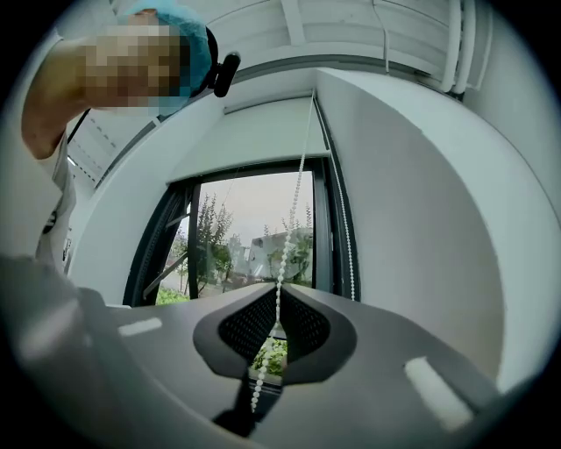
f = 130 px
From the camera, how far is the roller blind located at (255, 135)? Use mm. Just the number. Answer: 538
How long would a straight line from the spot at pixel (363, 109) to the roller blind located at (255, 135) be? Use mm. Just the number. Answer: 505
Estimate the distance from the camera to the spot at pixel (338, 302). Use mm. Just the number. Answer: 68
